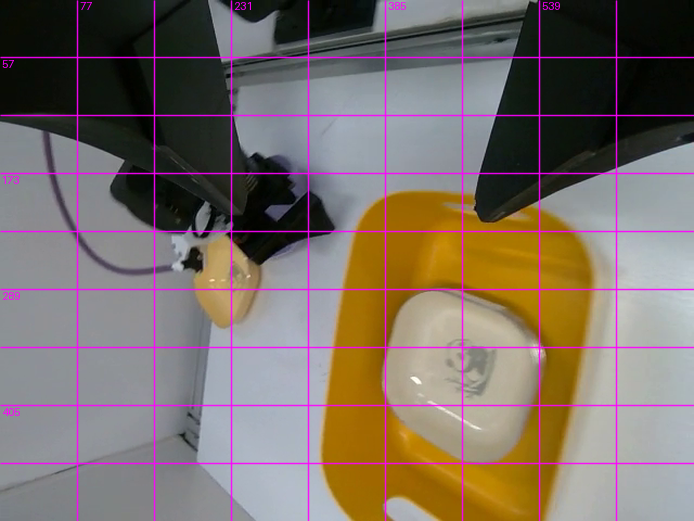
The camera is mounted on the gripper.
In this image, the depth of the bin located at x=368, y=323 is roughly 0.435 metres.
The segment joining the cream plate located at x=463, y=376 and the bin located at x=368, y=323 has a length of 0.107 metres.
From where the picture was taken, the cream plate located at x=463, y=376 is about 0.422 metres away.
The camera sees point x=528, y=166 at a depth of 0.111 metres.
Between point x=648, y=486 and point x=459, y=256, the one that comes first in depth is point x=648, y=486.
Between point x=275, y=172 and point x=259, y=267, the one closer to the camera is point x=275, y=172.
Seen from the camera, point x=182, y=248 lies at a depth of 0.457 metres.
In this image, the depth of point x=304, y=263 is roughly 0.611 metres.
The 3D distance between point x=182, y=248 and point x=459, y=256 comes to 0.295 metres.
